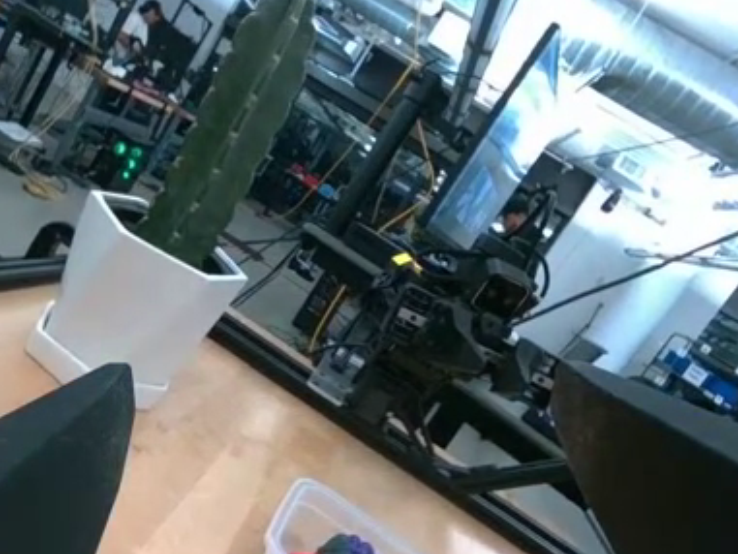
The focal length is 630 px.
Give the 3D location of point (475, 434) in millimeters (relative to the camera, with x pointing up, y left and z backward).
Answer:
(-284, -187, -1152)

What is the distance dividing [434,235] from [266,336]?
39.8cm

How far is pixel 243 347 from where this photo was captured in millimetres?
760

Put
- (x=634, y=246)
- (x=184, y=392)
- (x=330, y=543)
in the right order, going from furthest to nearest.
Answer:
(x=634, y=246), (x=184, y=392), (x=330, y=543)

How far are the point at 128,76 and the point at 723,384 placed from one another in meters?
4.614

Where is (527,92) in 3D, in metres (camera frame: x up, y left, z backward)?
(0.365, -0.308, -1.288)

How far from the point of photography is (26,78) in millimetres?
3655

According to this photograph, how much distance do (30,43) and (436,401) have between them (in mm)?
3741

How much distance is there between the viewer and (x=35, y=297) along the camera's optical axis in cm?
55.4

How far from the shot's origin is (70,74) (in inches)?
145.67

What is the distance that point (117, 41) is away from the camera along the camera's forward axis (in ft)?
13.245

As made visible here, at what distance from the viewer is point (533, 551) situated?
0.750m

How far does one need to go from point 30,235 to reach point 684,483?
320.1 centimetres

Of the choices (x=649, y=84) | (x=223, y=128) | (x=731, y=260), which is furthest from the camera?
(x=731, y=260)

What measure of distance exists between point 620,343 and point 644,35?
7.024 feet

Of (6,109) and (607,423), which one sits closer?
(607,423)

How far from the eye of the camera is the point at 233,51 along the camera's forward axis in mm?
468

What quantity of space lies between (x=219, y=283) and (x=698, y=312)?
4.978 metres

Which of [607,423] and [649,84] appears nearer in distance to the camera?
[607,423]

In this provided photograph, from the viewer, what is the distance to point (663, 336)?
4.841m

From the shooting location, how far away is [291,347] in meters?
0.863

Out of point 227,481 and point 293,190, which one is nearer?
point 227,481

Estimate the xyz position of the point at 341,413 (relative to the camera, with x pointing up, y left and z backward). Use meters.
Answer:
(-0.165, 0.035, -0.755)
